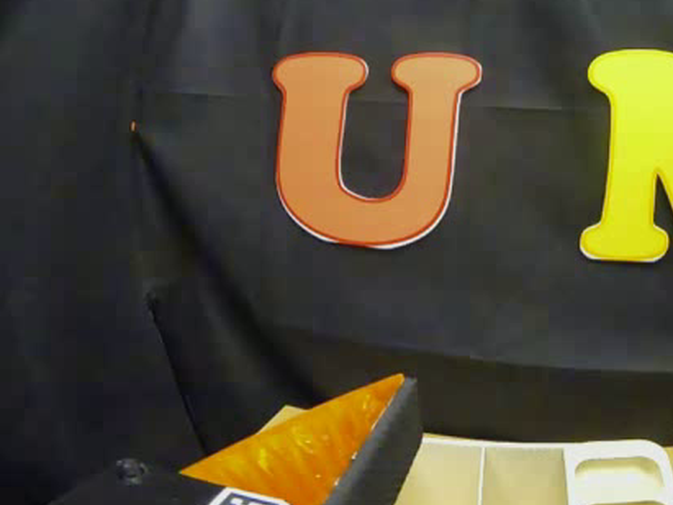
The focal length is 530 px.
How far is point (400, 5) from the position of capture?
567 mm

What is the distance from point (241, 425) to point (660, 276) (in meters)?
0.71

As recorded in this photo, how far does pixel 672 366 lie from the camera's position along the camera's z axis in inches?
20.39

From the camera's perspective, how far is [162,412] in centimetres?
84.7

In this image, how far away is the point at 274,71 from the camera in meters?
0.66

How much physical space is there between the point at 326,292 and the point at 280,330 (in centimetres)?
10.9

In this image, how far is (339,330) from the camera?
687 mm

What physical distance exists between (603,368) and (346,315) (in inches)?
12.92

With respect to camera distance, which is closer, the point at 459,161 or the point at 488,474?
the point at 488,474

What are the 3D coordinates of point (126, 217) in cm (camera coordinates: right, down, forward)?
(-34.0, -4.5, 78.1)

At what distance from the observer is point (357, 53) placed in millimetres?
602

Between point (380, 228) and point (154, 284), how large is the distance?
1.375 ft

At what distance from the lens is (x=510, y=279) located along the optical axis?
57.0 centimetres

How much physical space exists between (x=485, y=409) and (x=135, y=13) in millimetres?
831

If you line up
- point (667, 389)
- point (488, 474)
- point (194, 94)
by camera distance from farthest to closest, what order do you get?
point (194, 94) > point (667, 389) > point (488, 474)

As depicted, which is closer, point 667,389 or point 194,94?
point 667,389

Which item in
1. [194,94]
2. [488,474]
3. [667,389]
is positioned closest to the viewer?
[488,474]

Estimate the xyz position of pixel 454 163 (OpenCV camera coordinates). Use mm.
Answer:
(131, -113, 562)

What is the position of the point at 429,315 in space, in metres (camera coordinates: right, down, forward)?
(0.110, 0.088, 0.626)

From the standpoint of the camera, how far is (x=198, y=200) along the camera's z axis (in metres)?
0.74

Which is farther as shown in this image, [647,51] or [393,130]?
[393,130]

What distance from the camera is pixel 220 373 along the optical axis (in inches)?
32.65

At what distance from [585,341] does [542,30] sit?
1.361ft
